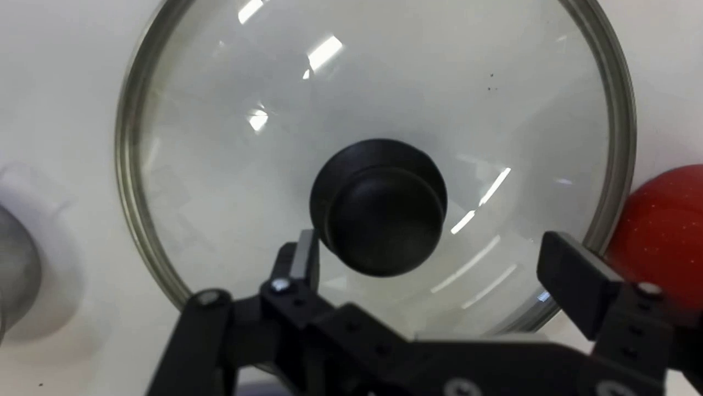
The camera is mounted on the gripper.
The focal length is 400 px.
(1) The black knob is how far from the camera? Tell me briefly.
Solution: Its depth is about 16.4 centimetres.
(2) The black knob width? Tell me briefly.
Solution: Maybe 5.9 centimetres.
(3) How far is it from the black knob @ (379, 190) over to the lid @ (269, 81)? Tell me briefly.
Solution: I'd say 8.3 centimetres.
